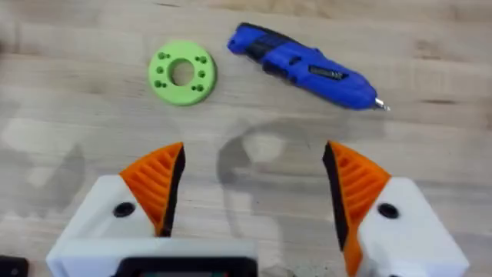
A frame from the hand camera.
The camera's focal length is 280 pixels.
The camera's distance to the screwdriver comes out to 0.358m.
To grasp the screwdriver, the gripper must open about 0.051m.
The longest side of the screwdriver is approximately 0.222m.
